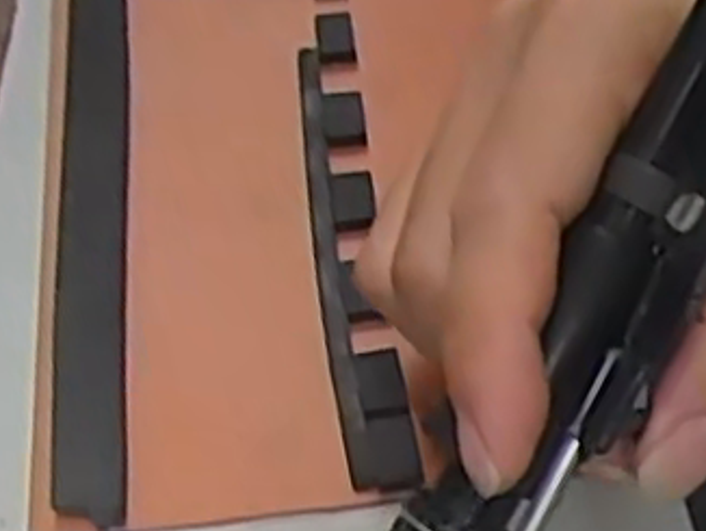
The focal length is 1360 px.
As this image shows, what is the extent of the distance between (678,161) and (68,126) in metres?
0.17

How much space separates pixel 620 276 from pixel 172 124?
0.16 meters

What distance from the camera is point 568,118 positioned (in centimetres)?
22.7

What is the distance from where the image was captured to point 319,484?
294mm

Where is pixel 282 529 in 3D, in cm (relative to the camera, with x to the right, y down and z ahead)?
(-1.5, 5.6, 29.1)

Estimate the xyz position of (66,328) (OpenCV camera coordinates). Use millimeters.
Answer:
(-64, 14, 309)

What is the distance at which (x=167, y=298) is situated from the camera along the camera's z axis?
1.055 ft

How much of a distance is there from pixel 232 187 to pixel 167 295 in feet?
0.11

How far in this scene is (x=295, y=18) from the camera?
0.37 meters

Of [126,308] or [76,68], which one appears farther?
[76,68]

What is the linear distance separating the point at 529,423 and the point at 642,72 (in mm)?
64

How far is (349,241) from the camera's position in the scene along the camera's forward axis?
0.33 meters

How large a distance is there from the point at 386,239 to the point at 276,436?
6.2 centimetres

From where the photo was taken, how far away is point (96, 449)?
0.963ft

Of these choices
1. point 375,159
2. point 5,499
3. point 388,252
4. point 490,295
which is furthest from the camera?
point 375,159

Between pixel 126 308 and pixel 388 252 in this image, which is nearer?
pixel 388 252

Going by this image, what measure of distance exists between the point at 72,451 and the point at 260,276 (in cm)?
6.0

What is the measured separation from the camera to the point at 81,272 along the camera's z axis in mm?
317

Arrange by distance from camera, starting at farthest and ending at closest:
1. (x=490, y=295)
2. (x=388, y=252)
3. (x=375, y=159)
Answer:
(x=375, y=159), (x=388, y=252), (x=490, y=295)

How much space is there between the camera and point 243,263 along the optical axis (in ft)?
1.07

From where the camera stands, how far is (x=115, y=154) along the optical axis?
342 mm

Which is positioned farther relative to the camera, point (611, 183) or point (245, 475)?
point (245, 475)

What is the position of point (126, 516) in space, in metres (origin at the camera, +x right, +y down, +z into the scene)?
(-0.047, 0.053, 0.291)
